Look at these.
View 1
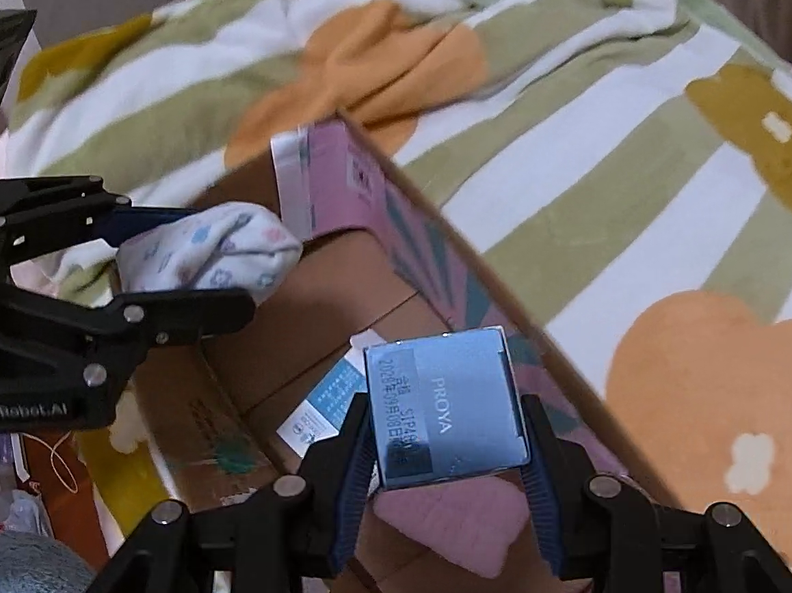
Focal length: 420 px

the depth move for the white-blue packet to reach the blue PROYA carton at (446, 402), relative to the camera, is closer
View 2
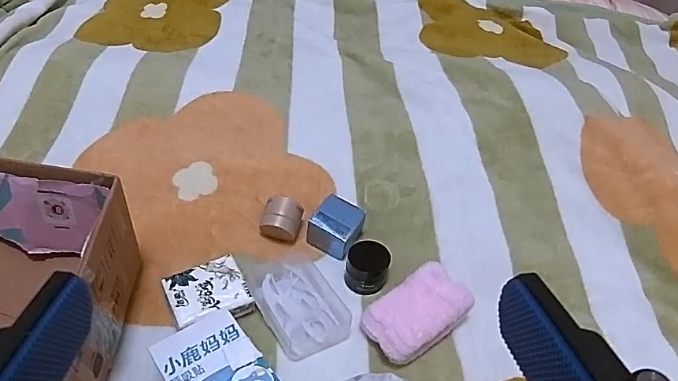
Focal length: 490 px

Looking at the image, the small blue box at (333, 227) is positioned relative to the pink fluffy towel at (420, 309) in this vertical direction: up.
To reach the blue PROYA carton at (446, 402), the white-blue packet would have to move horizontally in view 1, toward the right.
